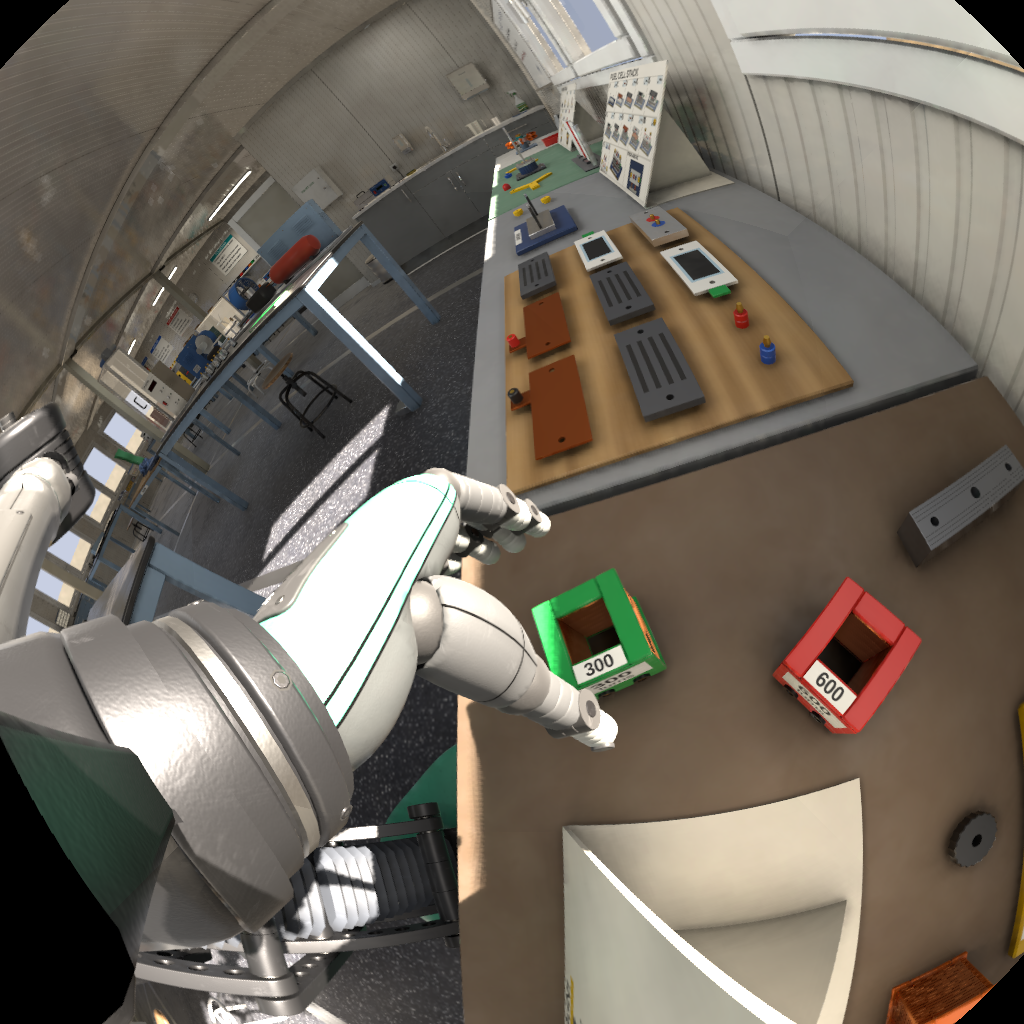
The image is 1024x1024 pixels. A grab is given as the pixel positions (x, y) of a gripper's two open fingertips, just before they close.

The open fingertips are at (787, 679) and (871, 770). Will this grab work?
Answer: No

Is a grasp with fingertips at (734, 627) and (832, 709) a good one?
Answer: No

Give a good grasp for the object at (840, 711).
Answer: [[787, 626], [882, 711]]

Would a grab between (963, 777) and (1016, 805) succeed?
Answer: No

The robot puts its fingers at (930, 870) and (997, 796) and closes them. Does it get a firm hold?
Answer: Yes

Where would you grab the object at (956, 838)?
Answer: [[944, 877], [988, 795]]

